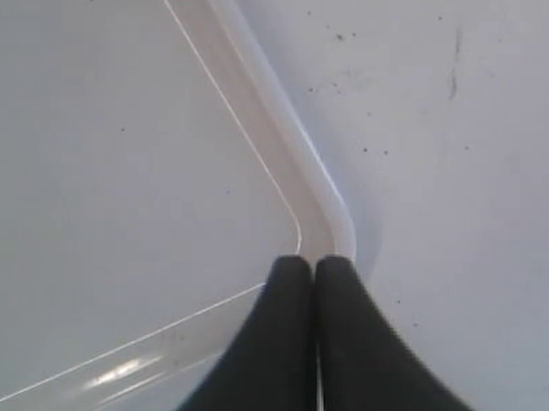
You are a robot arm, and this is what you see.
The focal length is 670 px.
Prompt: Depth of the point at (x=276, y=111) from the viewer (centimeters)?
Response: 20.6 centimeters

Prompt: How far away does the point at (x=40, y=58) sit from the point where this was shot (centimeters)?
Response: 21.1 centimeters

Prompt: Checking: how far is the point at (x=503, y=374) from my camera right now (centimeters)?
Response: 22.2 centimeters

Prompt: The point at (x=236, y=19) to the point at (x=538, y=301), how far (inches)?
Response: 5.1 inches

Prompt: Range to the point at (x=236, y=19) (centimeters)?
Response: 20.0 centimeters

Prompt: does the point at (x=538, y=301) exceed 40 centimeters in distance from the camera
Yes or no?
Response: no

